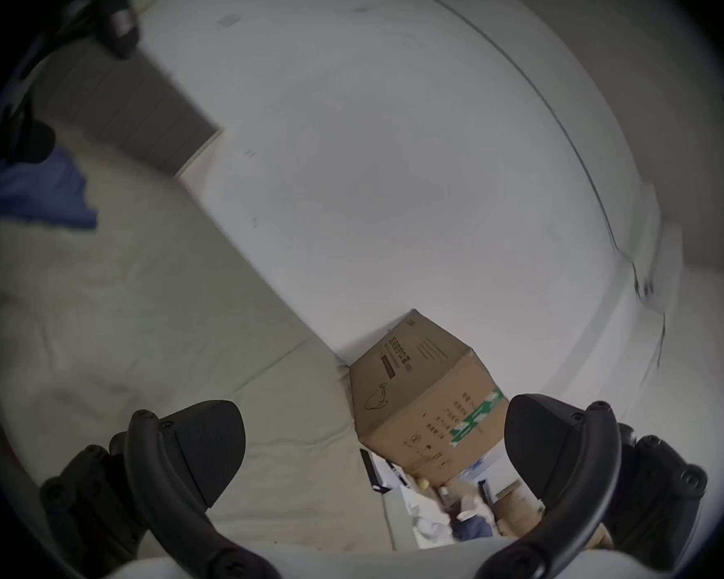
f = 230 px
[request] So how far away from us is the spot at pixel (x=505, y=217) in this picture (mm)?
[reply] The camera is 1257 millimetres from the spot at pixel (x=505, y=217).
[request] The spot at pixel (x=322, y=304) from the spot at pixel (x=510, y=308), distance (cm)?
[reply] Approximately 118.2 centimetres.
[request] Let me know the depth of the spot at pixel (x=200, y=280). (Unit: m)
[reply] That's 0.560 metres.
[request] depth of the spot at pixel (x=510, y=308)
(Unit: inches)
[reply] The depth is 52.2 inches.
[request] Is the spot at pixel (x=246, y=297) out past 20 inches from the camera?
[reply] yes
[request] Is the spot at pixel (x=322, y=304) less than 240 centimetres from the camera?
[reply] yes
